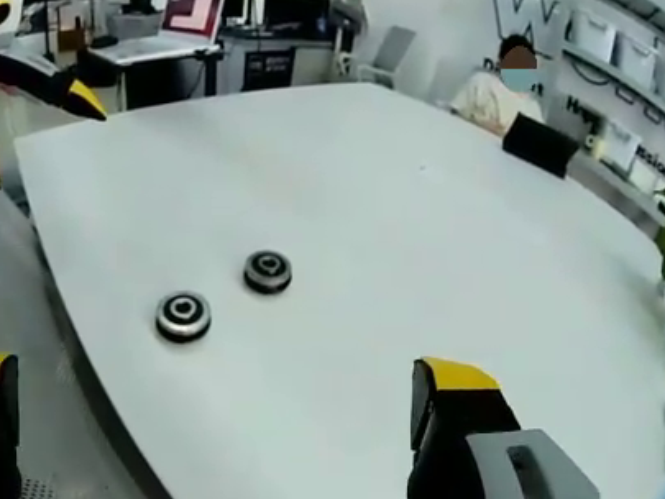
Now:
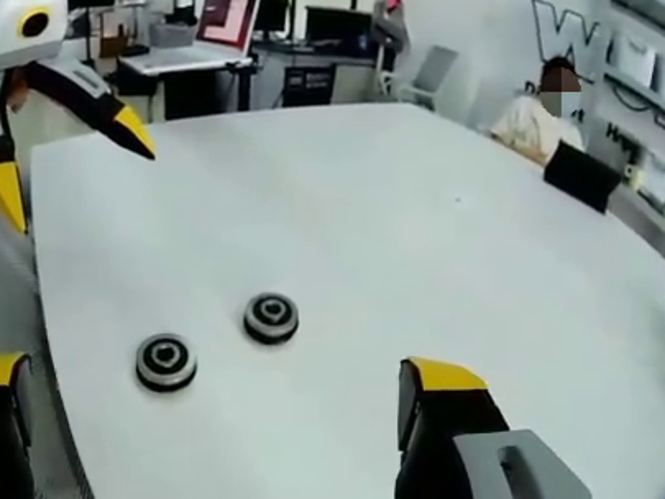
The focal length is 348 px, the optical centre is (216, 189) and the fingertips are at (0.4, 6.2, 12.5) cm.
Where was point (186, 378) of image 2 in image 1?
[203, 328]
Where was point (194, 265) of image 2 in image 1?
[190, 231]
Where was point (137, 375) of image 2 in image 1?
[157, 328]
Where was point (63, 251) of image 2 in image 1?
[63, 226]
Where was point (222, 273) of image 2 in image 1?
[217, 237]
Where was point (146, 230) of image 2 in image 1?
[139, 204]
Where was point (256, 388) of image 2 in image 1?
[264, 332]
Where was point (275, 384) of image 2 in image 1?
[279, 328]
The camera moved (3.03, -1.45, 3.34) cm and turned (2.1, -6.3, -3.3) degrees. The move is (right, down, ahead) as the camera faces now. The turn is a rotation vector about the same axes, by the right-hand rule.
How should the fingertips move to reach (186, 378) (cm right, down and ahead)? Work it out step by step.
Same point in image 1: (203, 328)
Lens distortion: significant, but it mostly cancels in the depth
Corrected for the turn = (203, 328) rotated by (-2.1, 6.3, 3.3) degrees = (233, 343)
Parallax in x = 233 − 186 = 47 px
Pixels from centre = 233 − 216 = 17 px
Depth = (focal length × move right − pixels from centre × move ahead) ÷ parallax = (348 × 3.03 − 17 × 3.34) ÷ 47 = (1054.44 − 56.78) ÷ 47 = 997.66 ÷ 47 = 21.2 cm
Right of the camera ≈ -2.0 cm
Down from the camera ≈ 12.9 cm
Offset = (right, down, depth) − fingertips = (-2.0, 12.9, 21.2) − (0.4, 6.2, 12.5) = (-2.4, 6.7, 8.7) cm
Would closing now pinch that exact spot? no
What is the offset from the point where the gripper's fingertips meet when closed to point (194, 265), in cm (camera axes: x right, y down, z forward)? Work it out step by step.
Same point in image 1: (190, 231)
Lens distortion: small
Corrected for the turn = (190, 231) rotated by (-2.1, 6.3, 3.3) degrees = (226, 243)
Parallax in x = 226 − 194 = 32 px
Pixels from centre = 226 − 216 = 10 px
Depth = (focal length × move right − pixels from centre × move ahead) ÷ parallax = (348 × 3.03 − 10 × 3.34) ÷ 32 = (1054.44 − 33.4) ÷ 32 = 1021.04 ÷ 32 = 31.9 cm
Right of the camera = (x − centre x) × depth ÷ focal length = (194 − 216) × 31.9 ÷ 348 = -2.0 cm
Down from the camera = (y − centre y) × depth ÷ focal length = (265 − 189) × 31.9 ÷ 348 = 7.0 cm
Offset = (right, down, depth) − fingertips = (-2.0, 7.0, 31.9) − (0.4, 6.2, 12.5) = (-2.4, 0.8, 19.4) cm
Would closing now pinch that exact spot? no
